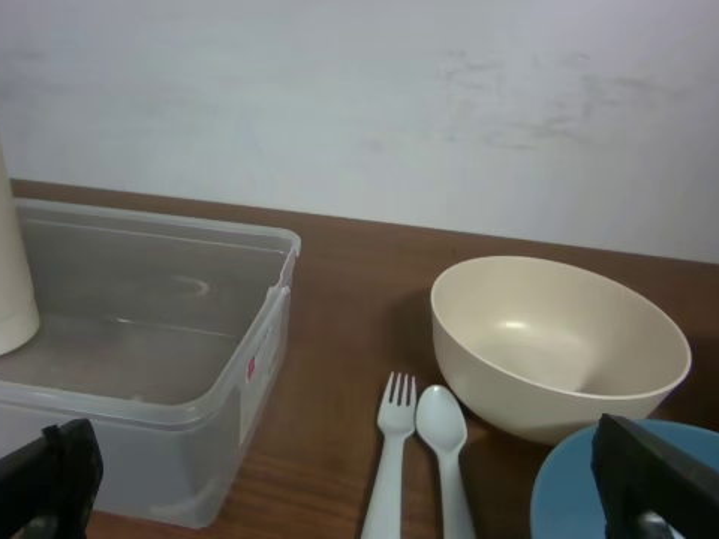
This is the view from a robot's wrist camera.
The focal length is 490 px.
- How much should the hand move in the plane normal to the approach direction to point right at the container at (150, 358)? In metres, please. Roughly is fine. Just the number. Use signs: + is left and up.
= +0.14, -0.15
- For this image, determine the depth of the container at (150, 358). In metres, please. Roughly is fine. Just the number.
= 0.37
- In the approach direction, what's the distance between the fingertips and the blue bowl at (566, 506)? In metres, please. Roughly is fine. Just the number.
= 0.09
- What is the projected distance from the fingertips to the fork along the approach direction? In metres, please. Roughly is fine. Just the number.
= 0.19
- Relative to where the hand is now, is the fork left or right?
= right
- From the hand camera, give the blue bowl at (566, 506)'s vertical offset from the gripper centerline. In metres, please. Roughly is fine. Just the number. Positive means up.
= -0.13
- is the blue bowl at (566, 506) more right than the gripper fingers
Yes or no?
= Yes
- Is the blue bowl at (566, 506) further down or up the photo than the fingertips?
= Down
